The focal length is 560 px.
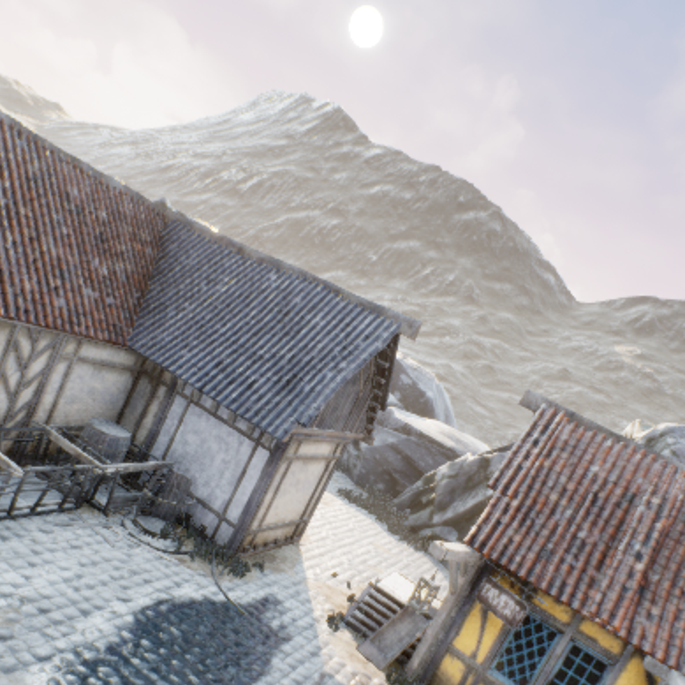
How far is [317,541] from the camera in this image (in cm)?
1443

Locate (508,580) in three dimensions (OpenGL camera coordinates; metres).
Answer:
(2.90, -4.17, -9.33)

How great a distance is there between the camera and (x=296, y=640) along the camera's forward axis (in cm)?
935

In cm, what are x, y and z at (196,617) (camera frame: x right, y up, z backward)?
(-241, -453, -869)

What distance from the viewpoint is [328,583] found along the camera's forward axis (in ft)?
40.0

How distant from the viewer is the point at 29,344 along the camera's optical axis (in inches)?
407

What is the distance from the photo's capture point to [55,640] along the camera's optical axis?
6840mm

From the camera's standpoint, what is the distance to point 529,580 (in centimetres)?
882

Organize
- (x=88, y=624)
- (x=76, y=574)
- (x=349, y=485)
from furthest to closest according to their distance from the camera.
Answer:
(x=349, y=485) → (x=76, y=574) → (x=88, y=624)

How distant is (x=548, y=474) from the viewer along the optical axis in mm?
10350

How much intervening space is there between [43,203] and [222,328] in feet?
13.5

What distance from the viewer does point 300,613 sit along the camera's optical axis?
33.8 ft

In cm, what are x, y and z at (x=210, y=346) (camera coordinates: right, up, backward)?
(-280, -15, -1208)

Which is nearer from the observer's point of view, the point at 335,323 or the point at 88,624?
the point at 88,624

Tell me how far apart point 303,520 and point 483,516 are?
17.6 feet

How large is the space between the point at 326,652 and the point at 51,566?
4841 millimetres

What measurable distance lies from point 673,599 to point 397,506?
12255 millimetres

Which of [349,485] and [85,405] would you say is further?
[349,485]

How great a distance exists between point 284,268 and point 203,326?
8.17ft

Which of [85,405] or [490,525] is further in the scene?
[85,405]

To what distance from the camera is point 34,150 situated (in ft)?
39.3

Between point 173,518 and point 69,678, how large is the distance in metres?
5.16

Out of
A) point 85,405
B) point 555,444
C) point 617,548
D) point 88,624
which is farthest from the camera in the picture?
point 85,405
